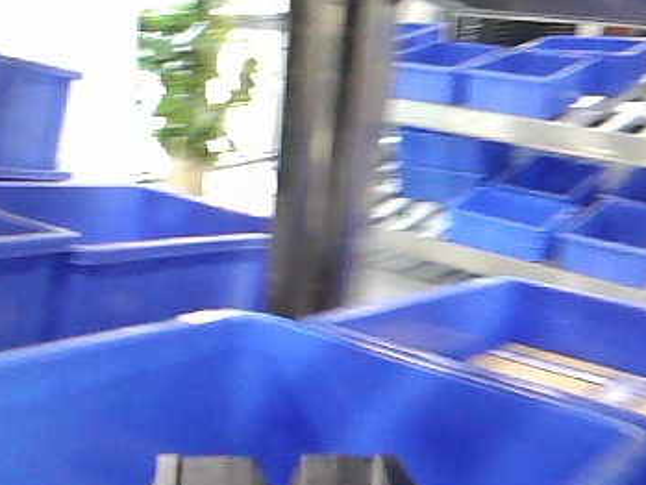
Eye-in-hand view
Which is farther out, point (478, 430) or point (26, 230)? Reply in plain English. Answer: Looks like point (26, 230).
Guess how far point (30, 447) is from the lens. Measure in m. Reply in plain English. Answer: Its depth is about 0.547 meters.
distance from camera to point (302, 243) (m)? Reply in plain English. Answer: It's about 0.998 meters away.
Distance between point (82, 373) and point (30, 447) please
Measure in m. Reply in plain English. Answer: Looks like 0.055 meters.
